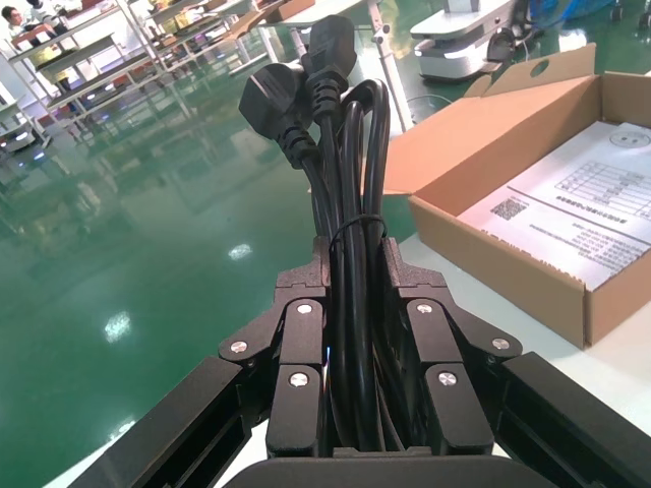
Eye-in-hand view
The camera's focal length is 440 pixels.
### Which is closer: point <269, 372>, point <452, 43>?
point <269, 372>

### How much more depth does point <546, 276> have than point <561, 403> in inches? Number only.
6.9

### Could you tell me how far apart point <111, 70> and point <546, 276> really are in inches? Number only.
204.9

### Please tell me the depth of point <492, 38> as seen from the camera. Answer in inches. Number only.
79.8

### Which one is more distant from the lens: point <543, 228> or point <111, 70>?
point <111, 70>

